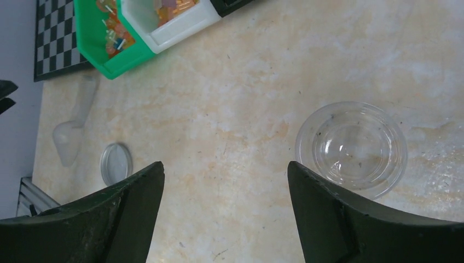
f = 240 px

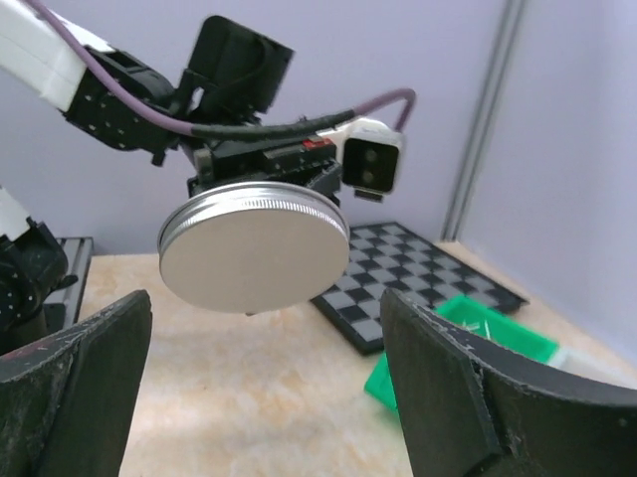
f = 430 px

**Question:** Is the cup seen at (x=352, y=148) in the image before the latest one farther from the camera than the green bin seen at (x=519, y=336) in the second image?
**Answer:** No.

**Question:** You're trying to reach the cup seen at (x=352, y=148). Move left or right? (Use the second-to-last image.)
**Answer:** right

